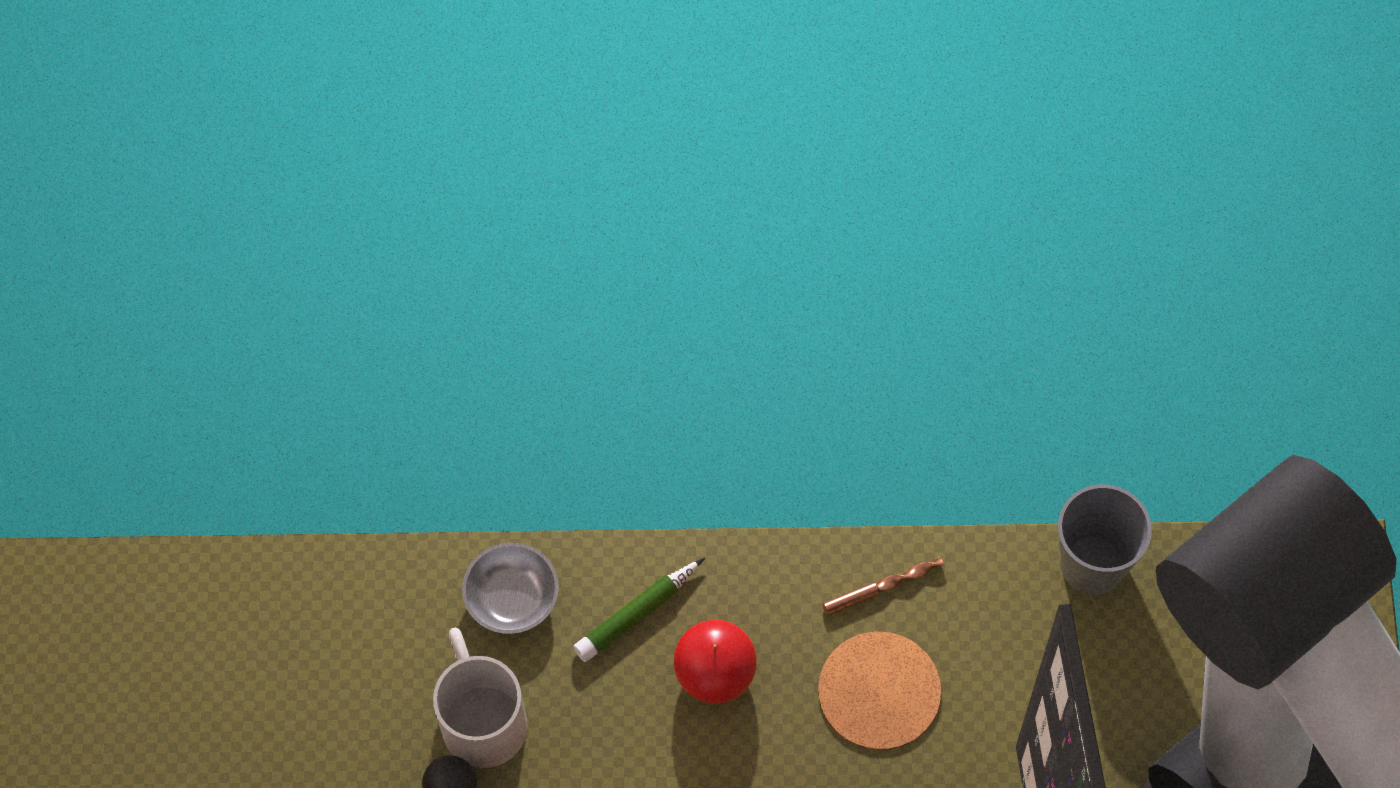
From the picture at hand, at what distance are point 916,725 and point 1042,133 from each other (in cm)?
114.8

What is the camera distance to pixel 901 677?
7.757 feet

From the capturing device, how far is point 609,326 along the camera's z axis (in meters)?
3.24

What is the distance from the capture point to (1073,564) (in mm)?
2332

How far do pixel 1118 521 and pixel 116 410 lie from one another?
1.28m

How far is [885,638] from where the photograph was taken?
2377mm

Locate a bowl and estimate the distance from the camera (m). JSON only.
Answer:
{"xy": [510, 588], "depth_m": 2.398}

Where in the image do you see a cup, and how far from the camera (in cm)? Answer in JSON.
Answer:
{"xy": [1101, 537], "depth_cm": 240.8}

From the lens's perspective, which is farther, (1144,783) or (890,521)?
(890,521)

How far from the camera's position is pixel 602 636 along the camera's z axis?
236.7cm

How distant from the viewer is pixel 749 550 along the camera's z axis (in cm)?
241.3

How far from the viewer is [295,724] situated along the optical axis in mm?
2358

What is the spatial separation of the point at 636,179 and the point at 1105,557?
1061 millimetres

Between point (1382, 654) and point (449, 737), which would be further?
point (449, 737)

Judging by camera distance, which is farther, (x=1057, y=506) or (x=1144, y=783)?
(x=1057, y=506)

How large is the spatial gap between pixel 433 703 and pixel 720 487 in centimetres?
91.9

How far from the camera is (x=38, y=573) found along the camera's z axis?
2411 millimetres

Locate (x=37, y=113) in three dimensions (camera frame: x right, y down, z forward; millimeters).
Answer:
(-750, -318, 3354)

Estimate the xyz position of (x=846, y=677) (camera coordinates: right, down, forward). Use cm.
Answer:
(11.7, 22.6, 236.5)
